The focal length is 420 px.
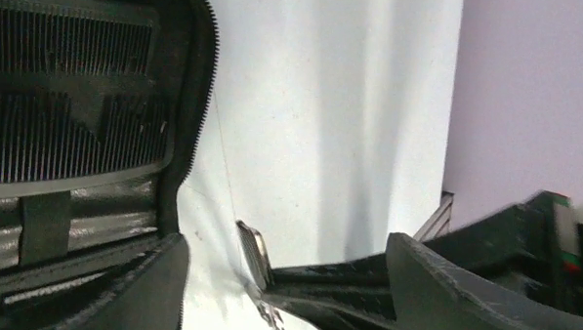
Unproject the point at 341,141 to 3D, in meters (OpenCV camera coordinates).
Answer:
(0.041, -0.020, 0.353)

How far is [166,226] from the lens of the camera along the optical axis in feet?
0.67

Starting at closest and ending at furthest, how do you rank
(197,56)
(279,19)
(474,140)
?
(197,56) < (279,19) < (474,140)

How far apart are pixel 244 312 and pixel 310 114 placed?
0.487 ft

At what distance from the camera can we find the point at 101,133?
162 millimetres

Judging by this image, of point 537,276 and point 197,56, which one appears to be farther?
point 197,56

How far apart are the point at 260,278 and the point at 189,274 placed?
6.0 centimetres

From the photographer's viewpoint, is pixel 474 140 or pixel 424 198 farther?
pixel 474 140

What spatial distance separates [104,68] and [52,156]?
37 mm

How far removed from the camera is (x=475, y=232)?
155 mm

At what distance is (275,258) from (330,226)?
3.09 inches

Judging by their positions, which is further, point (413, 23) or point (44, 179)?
point (413, 23)

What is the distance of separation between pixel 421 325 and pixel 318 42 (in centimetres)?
22.9

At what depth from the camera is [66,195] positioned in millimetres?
161

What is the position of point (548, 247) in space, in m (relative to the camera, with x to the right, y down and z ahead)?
(0.085, 0.027, 0.137)

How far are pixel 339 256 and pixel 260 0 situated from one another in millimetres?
243

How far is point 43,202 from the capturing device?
0.15 meters

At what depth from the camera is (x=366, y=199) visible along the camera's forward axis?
42.0 centimetres

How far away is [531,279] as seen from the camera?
0.13 meters

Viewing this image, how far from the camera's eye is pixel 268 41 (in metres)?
0.26

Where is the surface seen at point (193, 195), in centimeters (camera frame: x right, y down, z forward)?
(-5.4, 1.7, 23.0)

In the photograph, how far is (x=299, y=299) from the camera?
188 millimetres

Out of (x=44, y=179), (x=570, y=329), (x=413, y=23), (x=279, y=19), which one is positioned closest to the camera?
(x=570, y=329)
